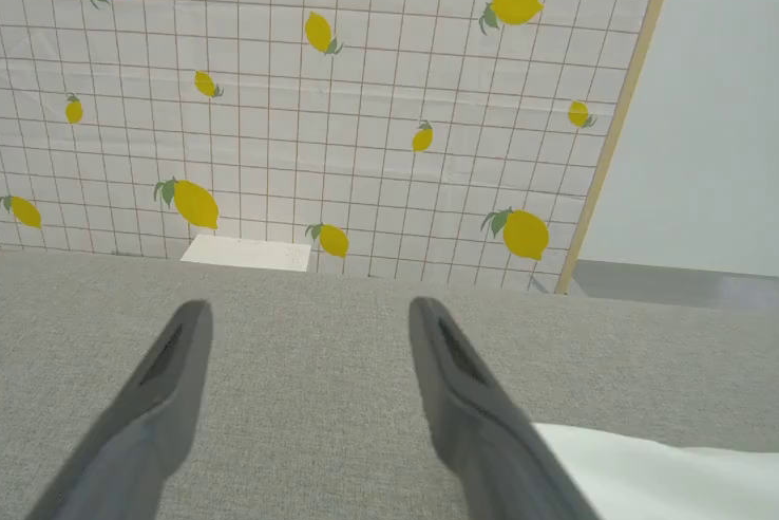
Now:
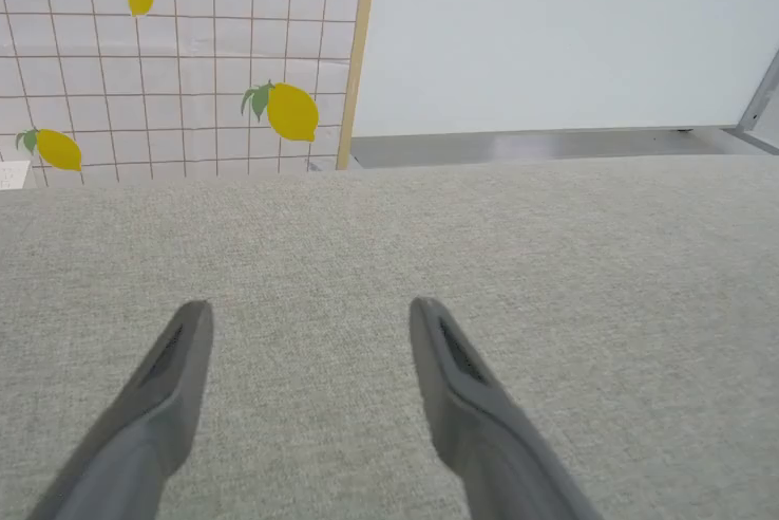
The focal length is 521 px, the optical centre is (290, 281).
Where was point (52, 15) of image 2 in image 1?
[356, 147]
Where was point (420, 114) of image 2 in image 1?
[648, 246]
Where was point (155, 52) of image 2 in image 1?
[423, 178]
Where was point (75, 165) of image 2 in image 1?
[342, 253]
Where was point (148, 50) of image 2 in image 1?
[418, 176]
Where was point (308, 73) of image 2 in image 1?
[546, 204]
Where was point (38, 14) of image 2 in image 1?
[347, 145]
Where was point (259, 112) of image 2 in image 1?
[495, 231]
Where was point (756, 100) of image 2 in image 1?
out of view
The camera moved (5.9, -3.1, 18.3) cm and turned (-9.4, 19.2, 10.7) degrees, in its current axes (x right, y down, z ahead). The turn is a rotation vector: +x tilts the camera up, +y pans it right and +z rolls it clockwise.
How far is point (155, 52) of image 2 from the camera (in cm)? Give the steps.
Match in image 1: (423, 178)
Lens distortion: small
Without the rotation = (423, 178) rotated by (9.4, -19.2, -10.7) degrees = (218, 81)
Disparity in x = 218 - 155 = 63 px
Pixels from centre = 218 - 290 = -72 px
Depth = (focal length * move right - pixels from centre * move ahead) / disparity = (521 * 5.9 - (-72) * 18.3) / 63 = (3073.9 - (-1317.6)) / 63 = 4391.5 / 63 = 69.7 cm
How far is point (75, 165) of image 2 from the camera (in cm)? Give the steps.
Match in image 1: (342, 253)
Lens distortion: small
Without the rotation = (342, 253) rotated by (9.4, -19.2, -10.7) degrees = (150, 171)
Disparity in x = 150 - 75 = 75 px
Pixels from centre = 150 - 290 = -140 px
Depth = (focal length * move right - pixels from centre * move ahead) / disparity = (521 * 5.9 - (-140) * 18.3) / 75 = (3073.9 - (-2562)) / 75 = 5635.9 / 75 = 75.1 cm
